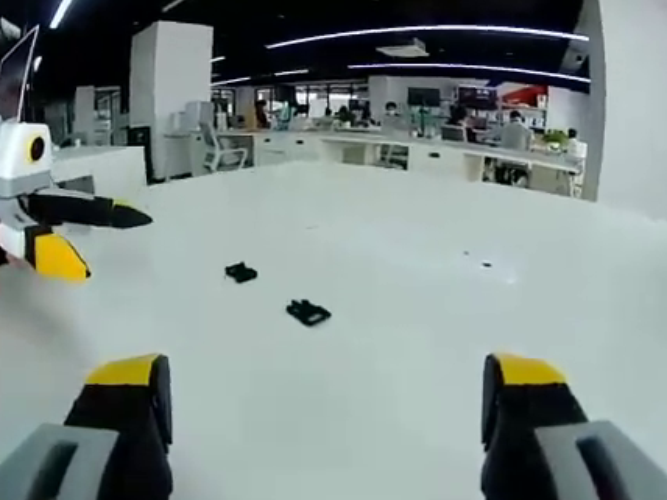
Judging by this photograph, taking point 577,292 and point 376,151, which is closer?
point 577,292

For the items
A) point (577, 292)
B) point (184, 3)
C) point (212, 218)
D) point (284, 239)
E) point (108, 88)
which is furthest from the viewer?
point (108, 88)

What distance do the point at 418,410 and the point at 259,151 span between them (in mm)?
3071

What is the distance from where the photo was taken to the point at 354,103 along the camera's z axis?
4.61 meters

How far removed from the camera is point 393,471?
120 millimetres

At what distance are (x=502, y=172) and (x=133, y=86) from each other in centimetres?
535.4

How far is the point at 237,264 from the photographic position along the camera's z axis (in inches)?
12.49

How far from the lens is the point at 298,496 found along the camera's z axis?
4.22 inches

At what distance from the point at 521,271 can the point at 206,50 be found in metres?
5.27

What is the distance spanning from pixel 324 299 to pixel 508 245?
0.25m

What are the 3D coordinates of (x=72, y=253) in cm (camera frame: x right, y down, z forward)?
(-17.7, 0.7, 17.2)

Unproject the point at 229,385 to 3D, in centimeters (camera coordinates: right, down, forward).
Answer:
(-5.7, 7.7, 16.7)

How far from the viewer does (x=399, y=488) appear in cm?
11.1

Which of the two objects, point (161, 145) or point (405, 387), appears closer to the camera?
point (405, 387)

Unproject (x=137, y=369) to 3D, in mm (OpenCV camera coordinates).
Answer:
(-63, 41, 88)

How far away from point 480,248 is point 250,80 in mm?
5448

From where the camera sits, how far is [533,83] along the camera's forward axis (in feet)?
14.04

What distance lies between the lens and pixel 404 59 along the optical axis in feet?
14.34

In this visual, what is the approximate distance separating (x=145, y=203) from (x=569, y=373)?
64.2cm

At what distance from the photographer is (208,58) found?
162.24 inches

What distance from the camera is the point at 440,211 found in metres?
0.52

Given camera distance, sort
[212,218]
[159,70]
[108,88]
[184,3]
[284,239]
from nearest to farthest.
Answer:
1. [284,239]
2. [212,218]
3. [184,3]
4. [159,70]
5. [108,88]

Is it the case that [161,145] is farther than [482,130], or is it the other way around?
[161,145]
